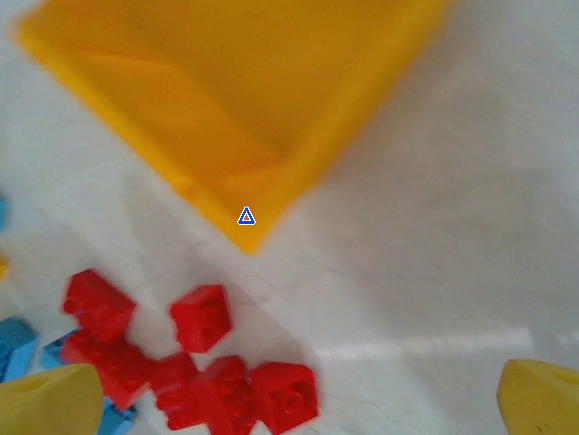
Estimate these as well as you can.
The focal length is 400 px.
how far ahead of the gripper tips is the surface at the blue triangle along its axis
71 millimeters
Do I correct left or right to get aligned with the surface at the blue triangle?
Left
